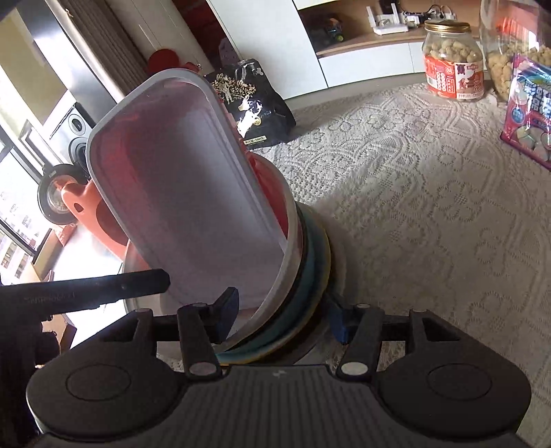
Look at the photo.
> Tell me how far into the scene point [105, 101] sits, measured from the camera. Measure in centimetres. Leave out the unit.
113.6
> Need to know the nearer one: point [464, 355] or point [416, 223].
point [464, 355]
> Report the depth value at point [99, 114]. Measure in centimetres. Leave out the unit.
123.2
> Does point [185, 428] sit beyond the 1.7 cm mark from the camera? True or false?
true
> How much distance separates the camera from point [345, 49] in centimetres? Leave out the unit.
121.4
